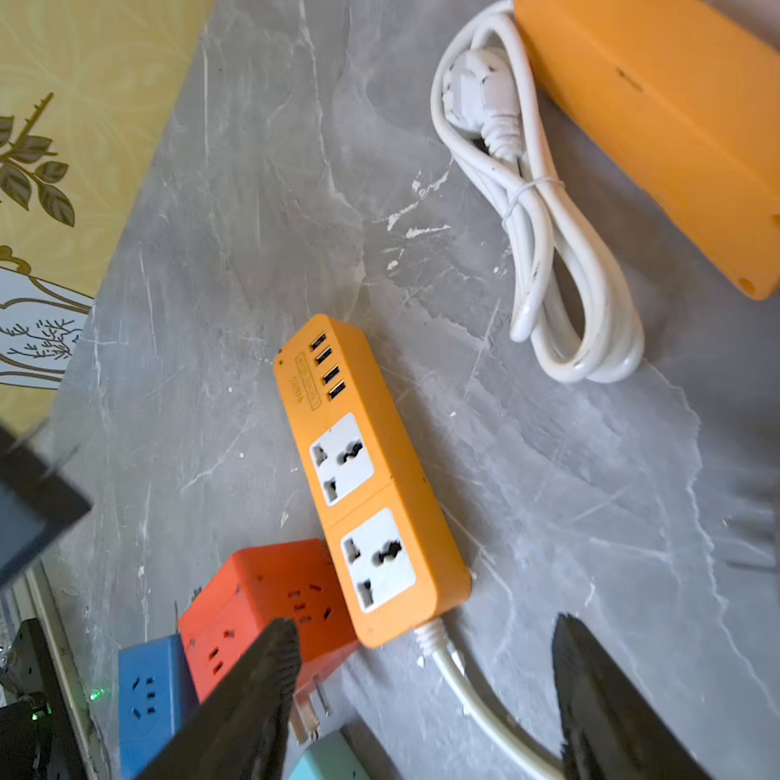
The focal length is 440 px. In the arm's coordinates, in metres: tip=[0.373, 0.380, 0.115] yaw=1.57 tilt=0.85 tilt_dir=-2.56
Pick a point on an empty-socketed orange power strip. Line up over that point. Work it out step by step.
Empty-socketed orange power strip: at (400, 567)
Going straight down, the gripper lands at: (556, 571)
Error right in the image ~ -0.059 m
Error up in the image ~ 0.000 m
Image right, in the arm's axes = (cos(yaw), sin(yaw)) = (cos(1.57), sin(1.57)) = (0.001, 1.000)
Image up, in the arm's axes = (-sin(yaw), cos(yaw)) = (-1.000, 0.001)
Move = error right * image right + error up * image up = -0.059 * (0.001, 1.000) + 0.000 * (-1.000, 0.001) = (0.000, -0.059) m
New position = tip + move = (0.373, 0.380) + (0.000, -0.059) = (0.373, 0.321) m
Length of the move = sqrt(0.000**2 + (-0.059)**2) = 0.059 m
Lined up to begin with (within 0.02 m)? 0.059 >= 0.02, so no
